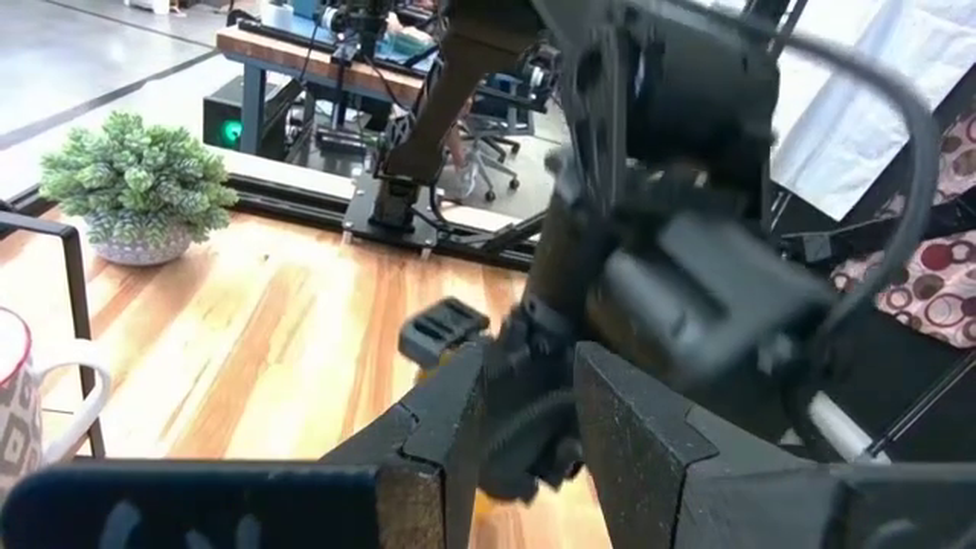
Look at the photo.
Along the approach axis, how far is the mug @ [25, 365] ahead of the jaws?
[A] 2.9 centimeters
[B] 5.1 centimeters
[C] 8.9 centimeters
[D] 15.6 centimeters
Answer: [C]
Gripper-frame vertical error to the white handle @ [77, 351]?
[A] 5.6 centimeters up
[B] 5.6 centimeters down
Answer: [B]
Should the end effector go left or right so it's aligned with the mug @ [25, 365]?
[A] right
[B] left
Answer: [B]
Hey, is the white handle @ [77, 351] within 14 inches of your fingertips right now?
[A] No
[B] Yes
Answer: [B]
